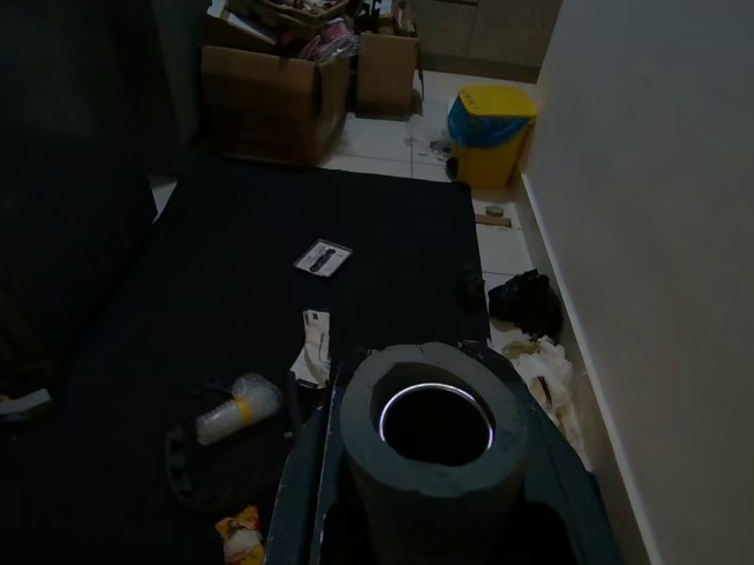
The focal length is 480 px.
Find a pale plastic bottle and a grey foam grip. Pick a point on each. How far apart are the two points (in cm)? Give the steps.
Pale plastic bottle: at (257, 399), depth ≈ 88.0 cm
Grey foam grip: at (432, 512), depth ≈ 6.1 cm
Offset across the image ≈ 30.4 cm
Depth offset = 88.0 - 6.1 = 81.9 cm
Total distance = sqrt(offset across the image^2 + depth offset^2) = sqrt(30.4^2 + 81.9^2) = 87.4 cm
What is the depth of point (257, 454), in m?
0.848
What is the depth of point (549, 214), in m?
1.270
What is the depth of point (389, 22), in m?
1.763
